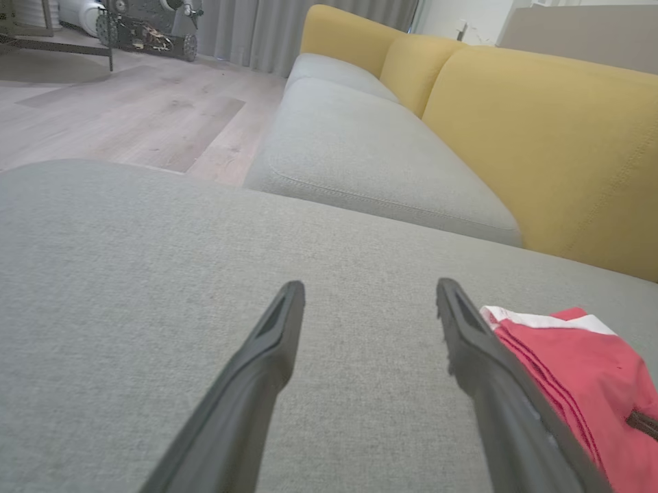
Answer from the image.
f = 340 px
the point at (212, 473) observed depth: 2 inches
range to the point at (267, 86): 112 inches
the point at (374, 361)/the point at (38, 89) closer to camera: the point at (374, 361)
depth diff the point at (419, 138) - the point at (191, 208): 23 inches
